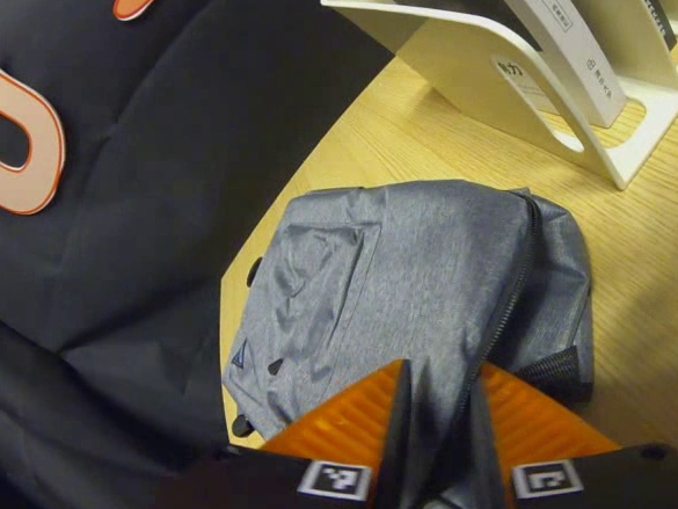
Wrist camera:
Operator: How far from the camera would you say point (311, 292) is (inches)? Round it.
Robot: It's roughly 14 in from the lens.
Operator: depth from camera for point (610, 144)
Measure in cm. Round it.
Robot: It's roughly 18 cm from the lens.
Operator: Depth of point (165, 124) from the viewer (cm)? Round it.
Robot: Its depth is about 51 cm.
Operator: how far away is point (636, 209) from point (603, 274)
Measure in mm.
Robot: I'd say 49 mm.
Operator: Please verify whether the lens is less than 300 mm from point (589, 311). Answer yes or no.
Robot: Yes
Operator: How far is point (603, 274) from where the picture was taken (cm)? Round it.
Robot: It's roughly 17 cm from the lens.
